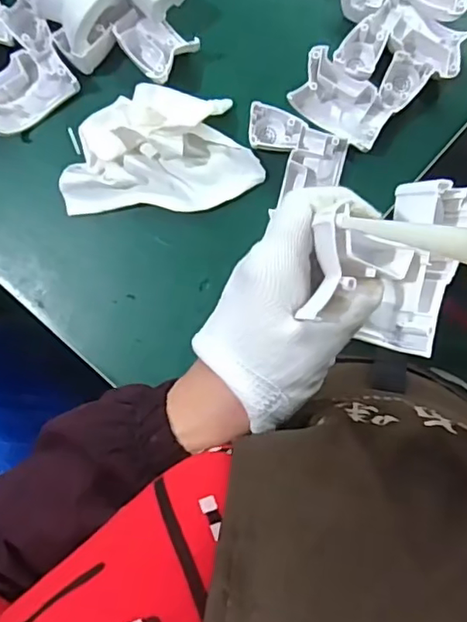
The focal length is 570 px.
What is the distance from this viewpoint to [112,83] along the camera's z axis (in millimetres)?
556

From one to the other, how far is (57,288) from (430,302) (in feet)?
1.270

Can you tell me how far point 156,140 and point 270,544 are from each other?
15.67 inches

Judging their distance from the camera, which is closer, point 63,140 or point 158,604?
point 158,604

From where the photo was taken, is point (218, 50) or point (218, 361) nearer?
point (218, 361)

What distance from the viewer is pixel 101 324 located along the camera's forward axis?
1.868 ft

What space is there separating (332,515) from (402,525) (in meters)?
0.026

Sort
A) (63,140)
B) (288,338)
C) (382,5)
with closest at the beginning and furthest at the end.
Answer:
(288,338)
(382,5)
(63,140)

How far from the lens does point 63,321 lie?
57.2 centimetres

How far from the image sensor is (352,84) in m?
0.513

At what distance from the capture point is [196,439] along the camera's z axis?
0.266 metres

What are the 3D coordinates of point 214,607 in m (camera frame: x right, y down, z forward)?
(-0.005, 0.090, 0.176)

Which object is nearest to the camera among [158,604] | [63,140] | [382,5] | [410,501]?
[158,604]

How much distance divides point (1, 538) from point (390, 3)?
520mm

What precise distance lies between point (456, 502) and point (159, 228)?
40.4cm

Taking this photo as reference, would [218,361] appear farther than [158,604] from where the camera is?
Yes

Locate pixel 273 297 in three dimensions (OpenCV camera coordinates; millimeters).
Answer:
(19, -6, 255)

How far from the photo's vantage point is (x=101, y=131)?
53.2cm

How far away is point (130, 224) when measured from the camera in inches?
21.89

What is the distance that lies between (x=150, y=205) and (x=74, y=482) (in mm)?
325

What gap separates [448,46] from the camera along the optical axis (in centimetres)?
50.5

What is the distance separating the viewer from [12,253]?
0.568 metres

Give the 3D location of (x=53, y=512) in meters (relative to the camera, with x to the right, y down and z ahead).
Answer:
(-0.085, 0.096, 0.281)
